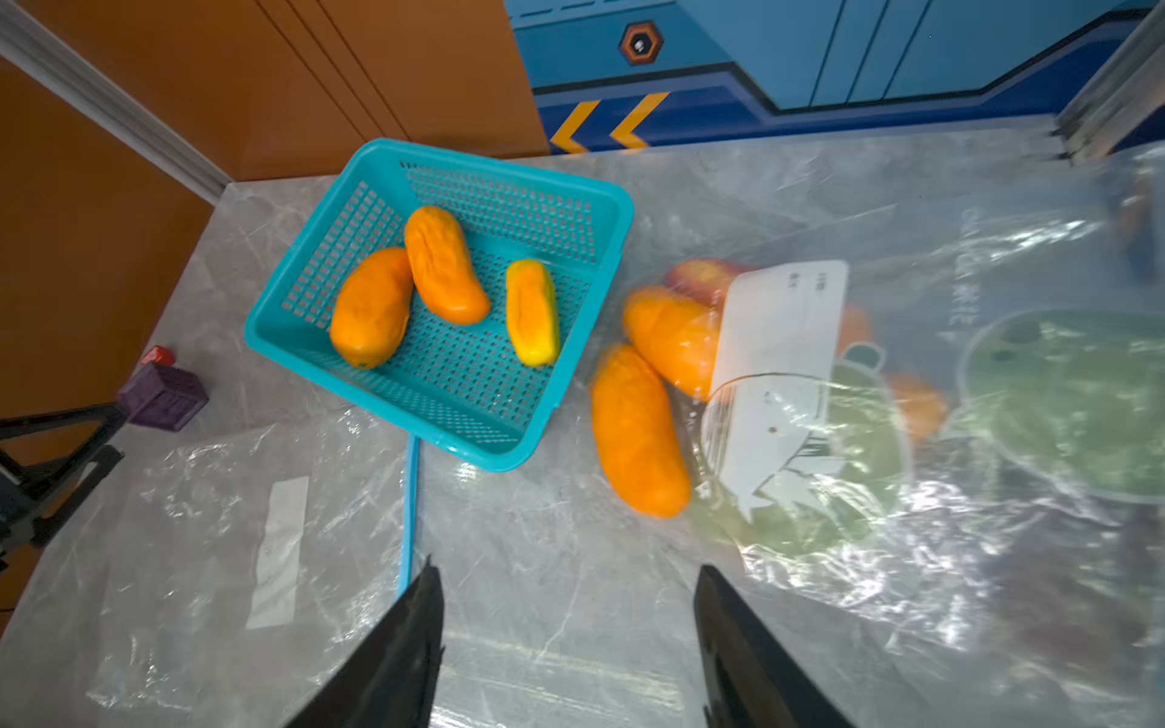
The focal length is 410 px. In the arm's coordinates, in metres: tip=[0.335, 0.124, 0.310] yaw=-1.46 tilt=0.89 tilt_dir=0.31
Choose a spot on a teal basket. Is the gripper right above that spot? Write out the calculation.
Teal basket: at (455, 387)
Spot straight below the gripper: (649, 556)
Gap right in the picture: about -0.206 m
Gap up in the picture: about 0.158 m
Picture right, in the arm's axes = (cos(yaw), sin(yaw)) = (cos(-1.46), sin(-1.46)) = (0.111, -0.994)
Picture up, in the arm's axes = (-sin(yaw), cos(yaw)) = (0.994, 0.111)
Move = gap right * picture right + gap up * picture up = -0.206 * (0.111, -0.994) + 0.158 * (0.994, 0.111) = (0.134, 0.222) m
Target = tip + move = (0.335, 0.124) + (0.134, 0.222) = (0.469, 0.346) m
Distance to move = sqrt(0.134^2 + 0.222^2) = 0.259 m
Lined up (within 0.02 m)? 0.259 >= 0.02, so no
